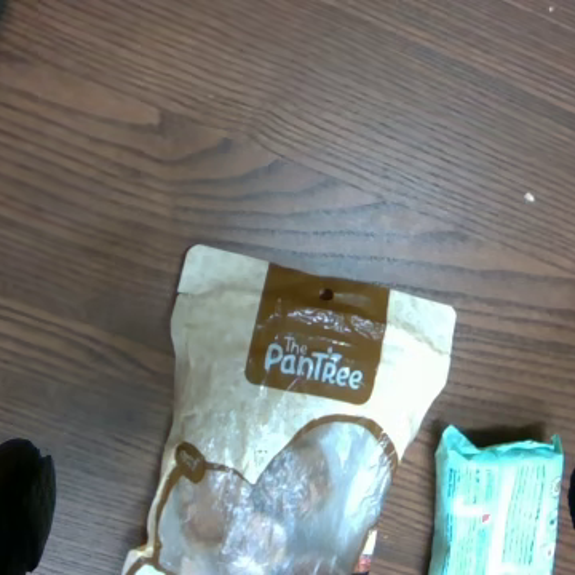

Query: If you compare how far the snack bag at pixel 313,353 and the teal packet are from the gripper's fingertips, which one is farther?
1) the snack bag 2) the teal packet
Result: 2)
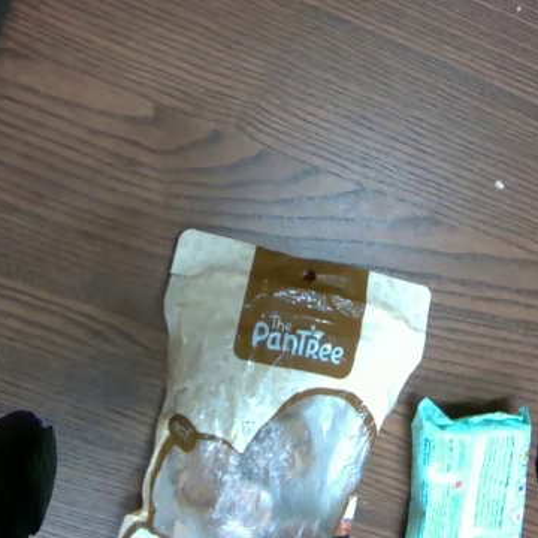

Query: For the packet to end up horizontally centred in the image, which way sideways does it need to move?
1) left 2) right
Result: 1)
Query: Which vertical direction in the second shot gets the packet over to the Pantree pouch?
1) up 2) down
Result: 1)
